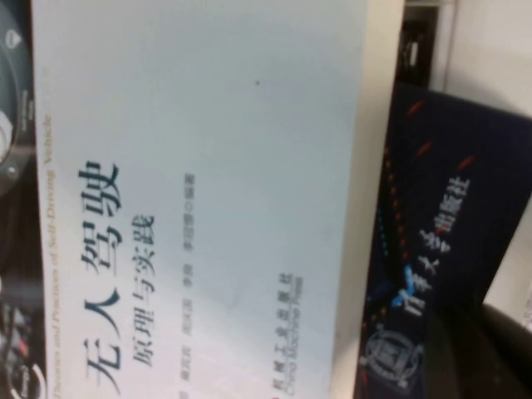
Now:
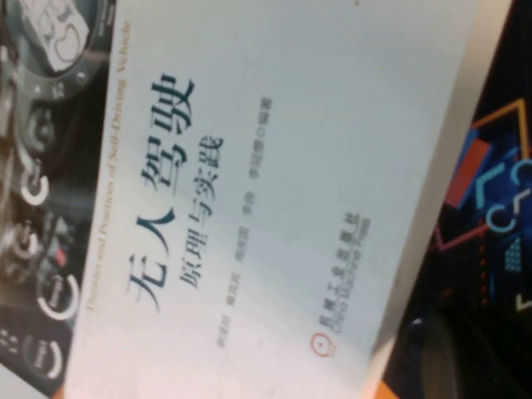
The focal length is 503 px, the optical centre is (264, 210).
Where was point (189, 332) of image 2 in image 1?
out of view
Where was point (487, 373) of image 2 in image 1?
on the gripper
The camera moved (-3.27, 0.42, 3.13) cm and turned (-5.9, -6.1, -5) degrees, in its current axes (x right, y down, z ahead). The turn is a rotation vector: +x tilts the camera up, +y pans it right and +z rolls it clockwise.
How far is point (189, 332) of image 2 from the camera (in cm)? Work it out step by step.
Same point in image 1: out of view, so can't triangulate
Depth by eye ≈ 13.6 cm
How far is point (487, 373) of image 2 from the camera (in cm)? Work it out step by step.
Same point in image 1: it moves with the camera, so can't triangulate
Depth by eye ≈ 8.6 cm
